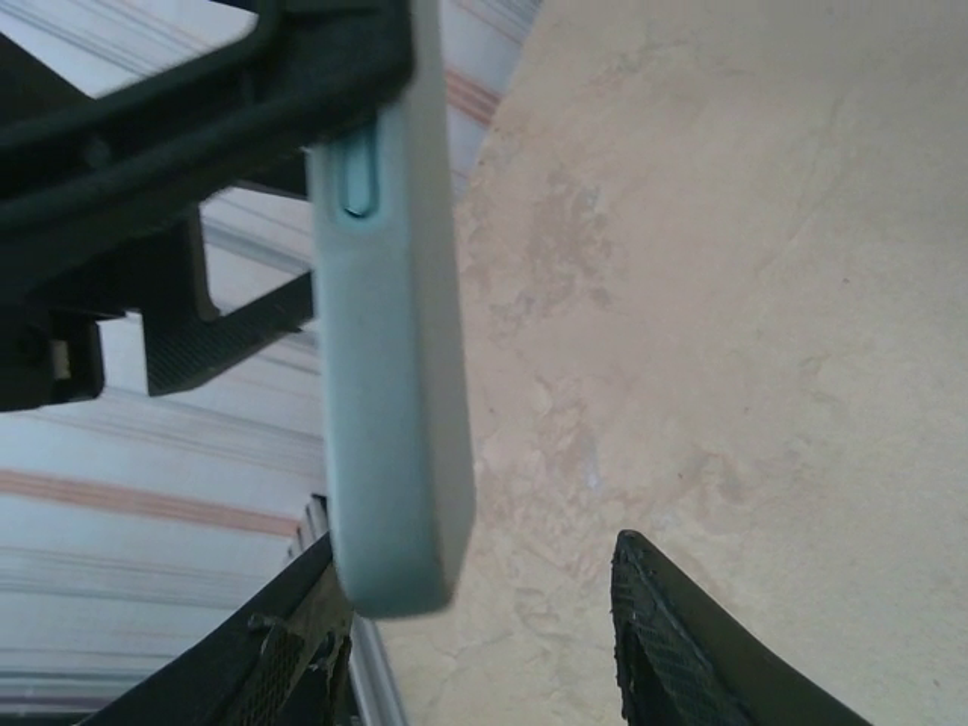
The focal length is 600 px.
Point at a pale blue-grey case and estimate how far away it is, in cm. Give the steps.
Location: (390, 348)
Edge pixels: (374, 120), (410, 616)
Apparent span = √((410 − 374)² + (616 − 120)²) = 497 px
Actual span ≈ 5.0 cm
Distance from the camera = focal length × actual span ÷ apparent span = 600 × 5.0 ÷ 497 = 6.0 cm
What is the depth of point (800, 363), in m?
0.228
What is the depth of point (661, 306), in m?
0.300
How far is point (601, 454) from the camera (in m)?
0.306
